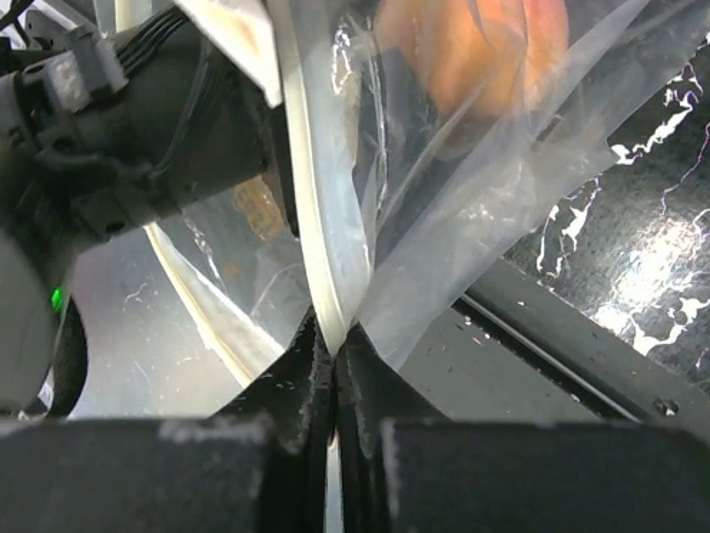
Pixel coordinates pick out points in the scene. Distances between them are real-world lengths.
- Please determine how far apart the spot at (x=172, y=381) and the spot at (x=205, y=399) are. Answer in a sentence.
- A straight line from the spot at (x=172, y=381) to the spot at (x=205, y=399) would be 48mm long.
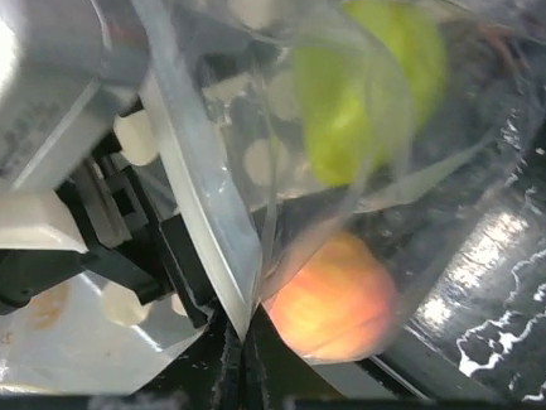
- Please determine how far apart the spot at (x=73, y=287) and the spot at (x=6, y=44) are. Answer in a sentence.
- A straight line from the spot at (x=73, y=287) to the spot at (x=6, y=44) would be 451mm long.
